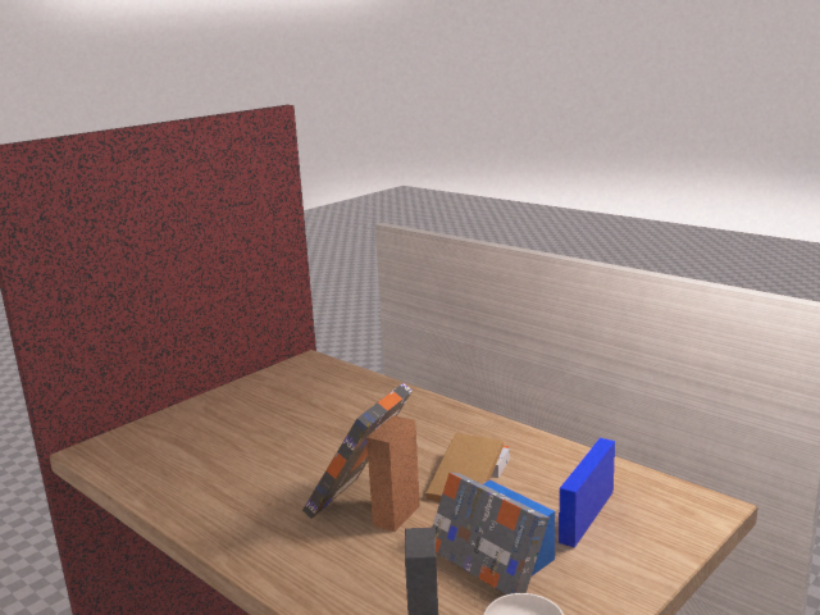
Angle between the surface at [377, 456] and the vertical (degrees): 0°
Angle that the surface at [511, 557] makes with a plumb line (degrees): 28°
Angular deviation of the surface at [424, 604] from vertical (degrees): 0°
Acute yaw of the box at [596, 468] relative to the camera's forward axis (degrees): 33°
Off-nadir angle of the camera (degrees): 71°
